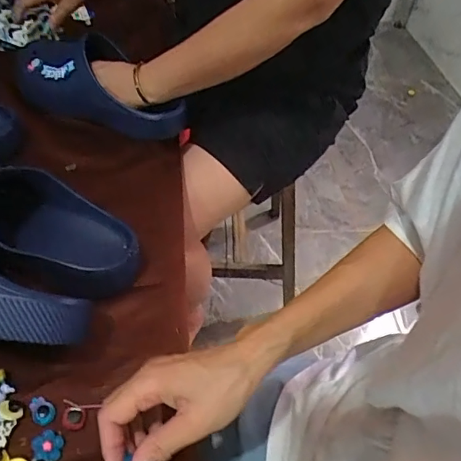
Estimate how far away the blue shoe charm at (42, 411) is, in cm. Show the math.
Edge pixels: (42, 396), (42, 426)
True span ≈ 2.6 cm
Span in the image = 426 - 396 = 30 px
Focal length ≈ 480 px
Distance from the camera = focal length * true span / span in the image = 480 * 2.6 / 30 = 41.6 cm
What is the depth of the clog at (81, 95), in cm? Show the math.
Edge pixels: (16, 57), (185, 106)
True span ≈ 24.8 cm
Span in the image = sqrt((185 - 16)^2 + (106 - 57)^2) = 176 px
Distance from the camera = focal length * true span / span in the image = 480 * 24.8 / 176 = 67.6 cm
